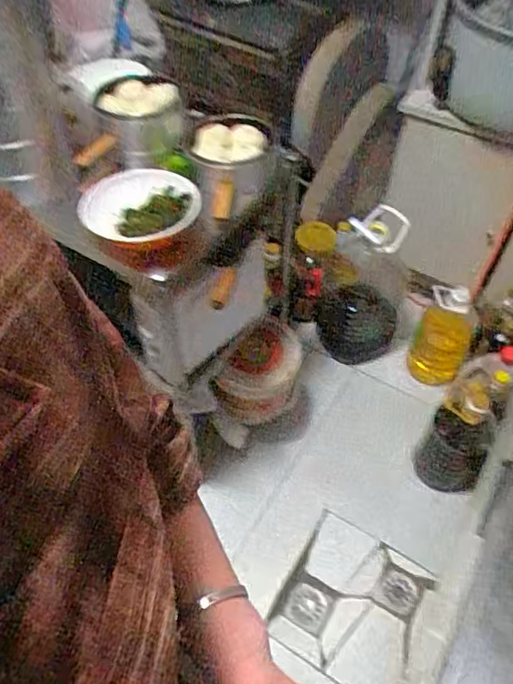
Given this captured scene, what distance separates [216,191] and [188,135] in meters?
0.115

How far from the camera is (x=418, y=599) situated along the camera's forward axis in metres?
1.326

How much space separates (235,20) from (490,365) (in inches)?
45.53

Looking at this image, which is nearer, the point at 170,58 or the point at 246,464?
the point at 246,464

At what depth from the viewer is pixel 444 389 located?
167.2cm

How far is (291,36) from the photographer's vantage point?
130.3 centimetres

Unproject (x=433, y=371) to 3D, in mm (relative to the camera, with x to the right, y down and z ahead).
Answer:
(560, 92, 1710)

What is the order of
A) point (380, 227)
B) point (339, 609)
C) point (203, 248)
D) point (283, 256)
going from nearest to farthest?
1. point (203, 248)
2. point (339, 609)
3. point (380, 227)
4. point (283, 256)

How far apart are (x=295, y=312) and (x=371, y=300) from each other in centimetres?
27.7

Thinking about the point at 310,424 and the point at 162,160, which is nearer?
the point at 162,160

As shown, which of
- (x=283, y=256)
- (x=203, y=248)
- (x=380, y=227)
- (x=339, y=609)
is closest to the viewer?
(x=203, y=248)

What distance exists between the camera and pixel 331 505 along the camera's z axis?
150.2cm

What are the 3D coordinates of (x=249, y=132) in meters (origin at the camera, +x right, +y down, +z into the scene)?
(-0.013, -0.403, 1.035)

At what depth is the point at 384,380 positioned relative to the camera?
5.627ft

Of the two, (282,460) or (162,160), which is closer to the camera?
(162,160)

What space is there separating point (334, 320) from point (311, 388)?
11.39 inches

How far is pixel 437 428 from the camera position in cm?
148.4

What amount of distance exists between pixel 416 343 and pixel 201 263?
0.977 m

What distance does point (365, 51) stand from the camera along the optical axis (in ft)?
2.768

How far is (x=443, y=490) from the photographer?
4.780 ft

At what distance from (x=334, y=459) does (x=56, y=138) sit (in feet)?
3.564

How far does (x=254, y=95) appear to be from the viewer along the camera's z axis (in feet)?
5.533

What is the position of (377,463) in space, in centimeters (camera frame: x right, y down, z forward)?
(34.6, 35.0, 154.7)
